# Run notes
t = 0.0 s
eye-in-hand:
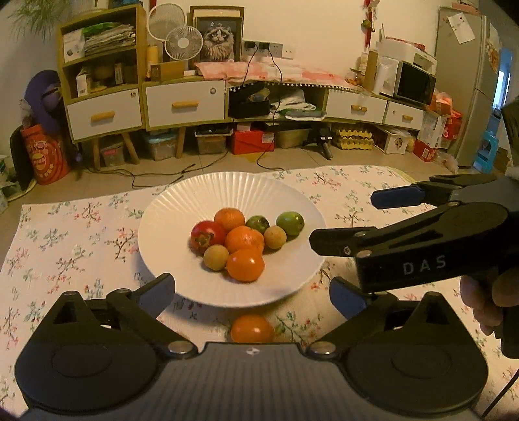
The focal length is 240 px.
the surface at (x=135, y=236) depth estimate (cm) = 29.0
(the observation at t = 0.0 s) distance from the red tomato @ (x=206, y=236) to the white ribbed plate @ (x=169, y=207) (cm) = 7.7
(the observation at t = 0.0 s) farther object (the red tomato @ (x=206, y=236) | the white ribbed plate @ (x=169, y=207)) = white ribbed plate
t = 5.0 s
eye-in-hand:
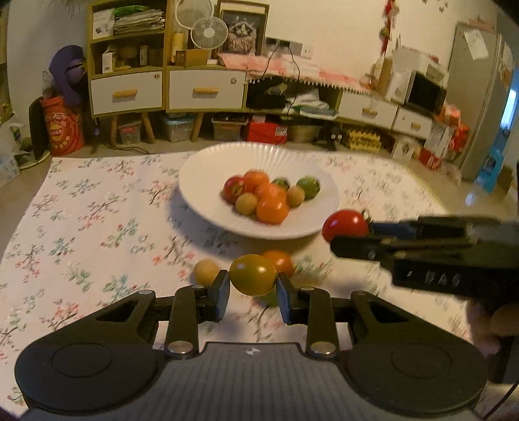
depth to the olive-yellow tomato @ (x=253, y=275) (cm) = 14.7
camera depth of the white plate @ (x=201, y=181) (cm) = 30.9
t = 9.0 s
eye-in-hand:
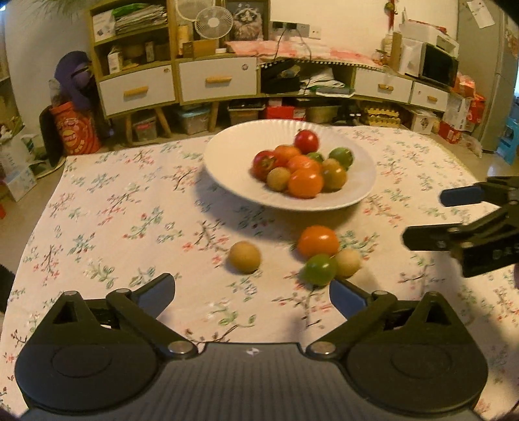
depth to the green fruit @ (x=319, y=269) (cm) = 19.0
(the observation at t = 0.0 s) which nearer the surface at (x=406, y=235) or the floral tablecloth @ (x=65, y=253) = surface at (x=406, y=235)
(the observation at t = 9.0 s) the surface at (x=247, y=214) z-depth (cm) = 26.1
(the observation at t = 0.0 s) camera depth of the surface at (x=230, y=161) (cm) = 116.0
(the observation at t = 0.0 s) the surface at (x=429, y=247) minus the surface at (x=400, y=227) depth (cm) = -2.8
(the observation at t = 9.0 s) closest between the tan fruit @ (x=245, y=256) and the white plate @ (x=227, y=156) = tan fruit
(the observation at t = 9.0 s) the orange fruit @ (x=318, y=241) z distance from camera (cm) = 20.7
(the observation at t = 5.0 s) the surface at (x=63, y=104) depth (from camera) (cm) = 84.2
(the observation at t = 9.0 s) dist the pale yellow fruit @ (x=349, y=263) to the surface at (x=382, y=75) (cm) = 140.7
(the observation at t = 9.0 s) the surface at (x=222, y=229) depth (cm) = 24.7
